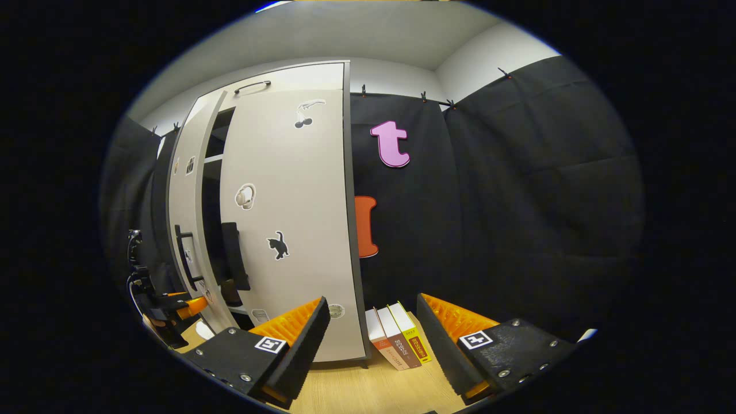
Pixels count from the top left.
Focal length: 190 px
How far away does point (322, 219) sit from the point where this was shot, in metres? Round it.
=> approx. 0.34 metres
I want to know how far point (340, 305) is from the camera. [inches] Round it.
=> approx. 14 inches
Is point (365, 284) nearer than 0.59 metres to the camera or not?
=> no
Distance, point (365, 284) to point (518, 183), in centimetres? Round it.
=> approx. 89 centimetres
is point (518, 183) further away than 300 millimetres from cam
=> yes
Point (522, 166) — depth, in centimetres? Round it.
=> approx. 57 centimetres
